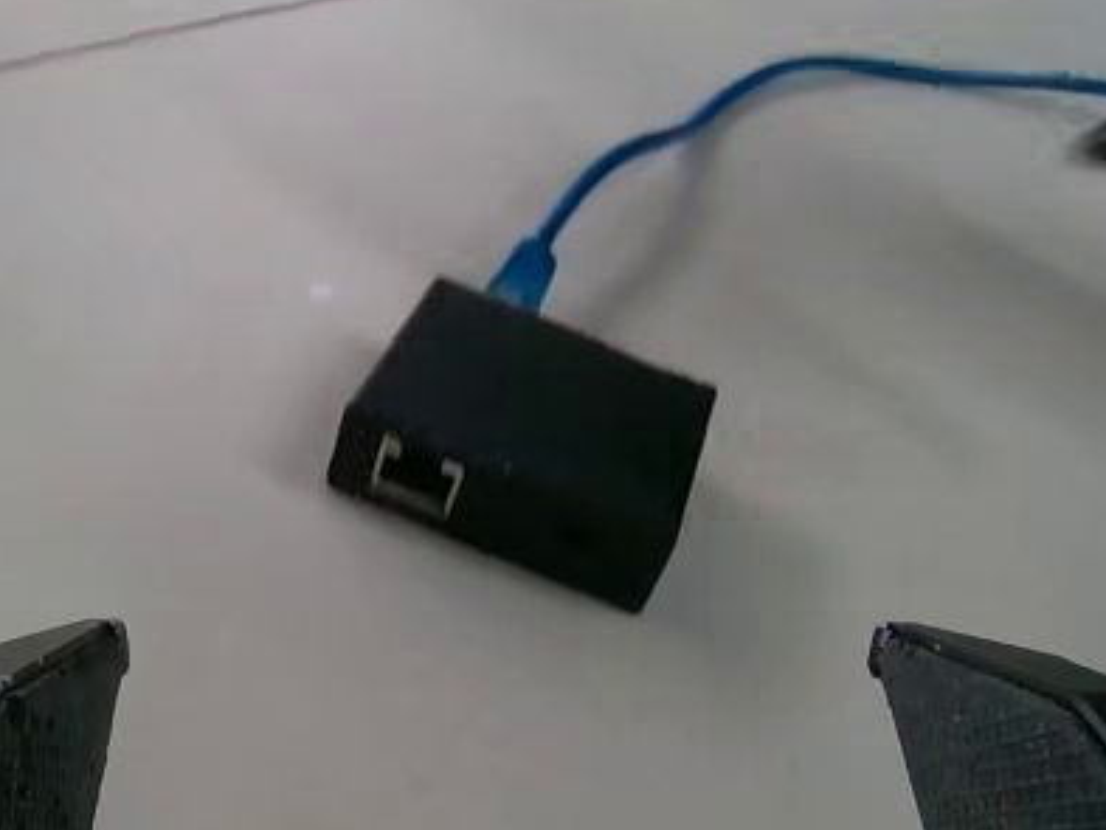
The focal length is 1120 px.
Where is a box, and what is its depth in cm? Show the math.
Location: (527, 440)
Endpoints: (369, 374), (686, 507)
Size in the image = sqrt((686 - 369)**2 + (507 - 374)**2) = 344 px
True size ~ 5.5 cm
Depth = focal length * true size / size in the image = 1120 * 5.5 / 344 = 17.9 cm
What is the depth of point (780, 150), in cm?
30.7
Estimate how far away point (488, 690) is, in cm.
16.2
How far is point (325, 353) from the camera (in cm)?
20.5
